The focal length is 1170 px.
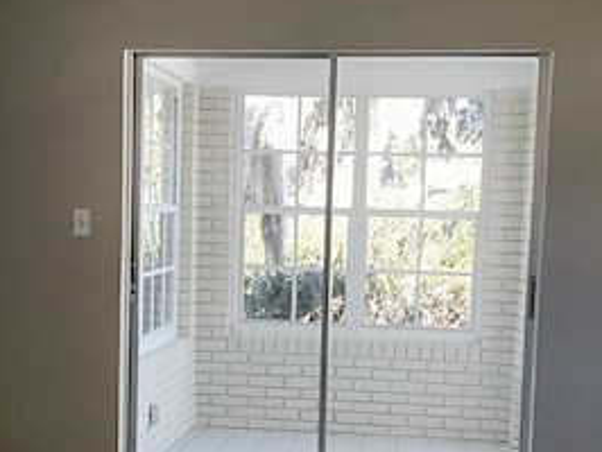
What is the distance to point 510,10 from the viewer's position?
4976mm

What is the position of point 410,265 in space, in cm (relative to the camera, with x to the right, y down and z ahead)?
(64, 24, 696)

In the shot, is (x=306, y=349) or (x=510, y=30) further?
(x=306, y=349)

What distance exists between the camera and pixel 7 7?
204 inches

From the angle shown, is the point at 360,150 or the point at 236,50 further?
the point at 360,150

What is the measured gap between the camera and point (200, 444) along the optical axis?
647 centimetres

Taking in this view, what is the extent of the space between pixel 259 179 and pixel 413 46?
2.09 metres

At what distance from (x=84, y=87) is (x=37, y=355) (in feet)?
3.98

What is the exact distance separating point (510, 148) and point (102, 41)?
268 centimetres

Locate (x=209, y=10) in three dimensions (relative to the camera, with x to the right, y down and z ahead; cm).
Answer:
(-39, -91, 510)

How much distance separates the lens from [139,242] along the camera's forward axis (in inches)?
210

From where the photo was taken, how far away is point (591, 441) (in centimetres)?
495

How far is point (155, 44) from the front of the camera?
513 cm

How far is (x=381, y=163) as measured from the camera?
274 inches

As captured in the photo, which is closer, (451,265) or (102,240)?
(102,240)

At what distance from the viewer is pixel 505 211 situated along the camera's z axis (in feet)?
22.5

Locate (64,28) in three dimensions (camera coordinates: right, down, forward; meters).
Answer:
(-1.03, -0.86, 5.17)

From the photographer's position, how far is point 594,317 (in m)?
4.95

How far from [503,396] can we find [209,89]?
2.49 metres

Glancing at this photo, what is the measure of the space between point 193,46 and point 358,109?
199cm

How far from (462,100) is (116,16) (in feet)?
8.06
